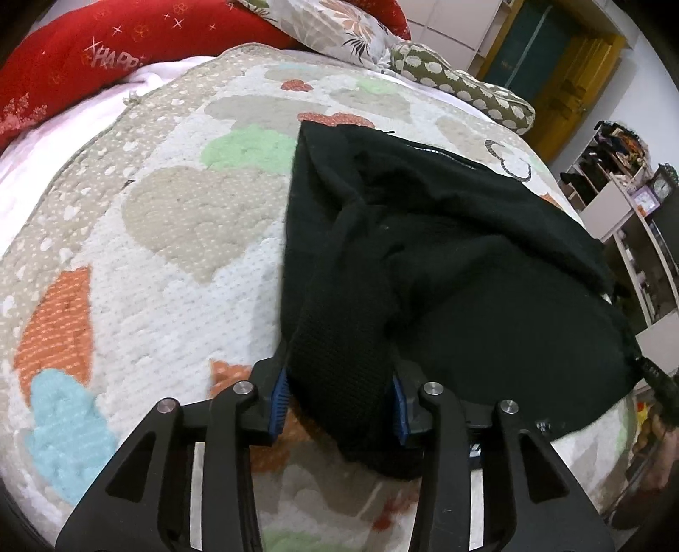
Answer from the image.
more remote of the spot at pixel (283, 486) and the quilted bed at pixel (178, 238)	quilted bed at pixel (178, 238)
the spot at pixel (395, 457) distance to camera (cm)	10.0
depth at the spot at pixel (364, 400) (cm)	9.2
